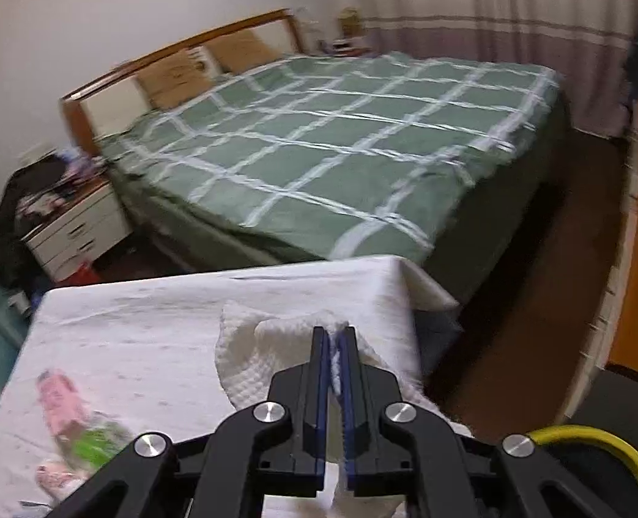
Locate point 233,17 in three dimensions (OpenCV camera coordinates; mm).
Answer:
(-663, -1826, 2376)

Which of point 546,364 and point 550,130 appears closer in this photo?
point 546,364

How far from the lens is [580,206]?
1.63 m

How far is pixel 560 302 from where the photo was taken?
125.6 centimetres

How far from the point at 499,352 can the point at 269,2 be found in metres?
2.94

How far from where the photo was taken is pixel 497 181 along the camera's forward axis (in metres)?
1.04

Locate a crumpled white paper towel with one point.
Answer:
(255, 347)

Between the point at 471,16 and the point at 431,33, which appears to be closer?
the point at 471,16

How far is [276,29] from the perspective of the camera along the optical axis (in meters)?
2.58

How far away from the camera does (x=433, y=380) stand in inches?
45.98

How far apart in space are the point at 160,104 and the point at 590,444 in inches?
96.71

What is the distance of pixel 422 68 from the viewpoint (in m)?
1.83

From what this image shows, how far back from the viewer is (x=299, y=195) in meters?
1.02

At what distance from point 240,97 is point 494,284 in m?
1.73

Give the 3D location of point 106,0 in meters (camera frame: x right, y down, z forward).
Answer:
(-1.400, -1.646, 1.706)

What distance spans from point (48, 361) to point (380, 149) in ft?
3.41

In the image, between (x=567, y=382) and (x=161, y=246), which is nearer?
(x=567, y=382)

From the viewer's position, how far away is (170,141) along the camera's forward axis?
70.03 inches
